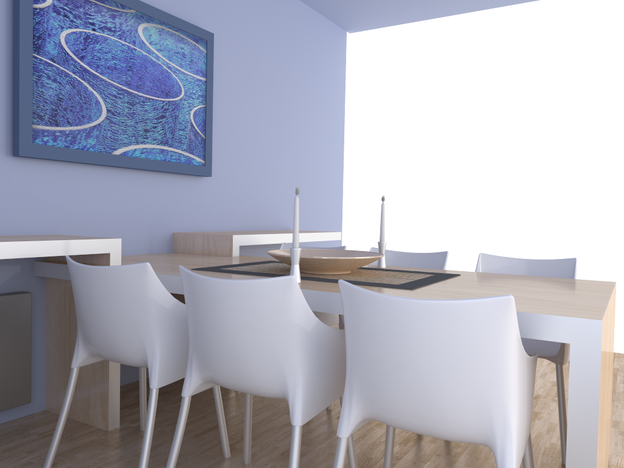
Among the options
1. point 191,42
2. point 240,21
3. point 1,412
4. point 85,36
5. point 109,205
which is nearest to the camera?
point 1,412

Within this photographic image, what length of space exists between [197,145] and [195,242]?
615 millimetres

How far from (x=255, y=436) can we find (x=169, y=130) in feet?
5.79

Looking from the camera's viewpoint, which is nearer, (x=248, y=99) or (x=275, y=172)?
(x=248, y=99)

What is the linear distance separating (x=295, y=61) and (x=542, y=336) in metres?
3.46

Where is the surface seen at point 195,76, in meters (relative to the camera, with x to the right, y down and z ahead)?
(-0.71, -0.96, 3.29)

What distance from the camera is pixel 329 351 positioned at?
1657mm

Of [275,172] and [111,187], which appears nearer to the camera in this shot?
[111,187]

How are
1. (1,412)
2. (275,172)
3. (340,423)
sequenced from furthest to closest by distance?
1. (275,172)
2. (1,412)
3. (340,423)

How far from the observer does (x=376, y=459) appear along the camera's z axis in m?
2.14

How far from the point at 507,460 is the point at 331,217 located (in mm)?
3791

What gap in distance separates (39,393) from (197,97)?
6.09 ft

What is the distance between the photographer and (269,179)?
13.5ft

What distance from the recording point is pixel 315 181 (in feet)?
15.4

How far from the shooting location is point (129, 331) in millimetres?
1841

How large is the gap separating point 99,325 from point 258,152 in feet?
7.58

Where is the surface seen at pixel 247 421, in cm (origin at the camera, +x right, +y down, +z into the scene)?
(-24, 71, 204)

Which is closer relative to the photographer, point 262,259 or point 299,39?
point 262,259

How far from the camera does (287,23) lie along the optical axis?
4237 millimetres

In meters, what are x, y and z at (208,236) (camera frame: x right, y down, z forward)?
(-0.60, 0.01, 3.13)

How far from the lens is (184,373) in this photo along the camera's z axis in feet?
6.36

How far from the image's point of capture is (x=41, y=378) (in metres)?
2.57

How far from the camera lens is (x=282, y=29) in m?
4.18
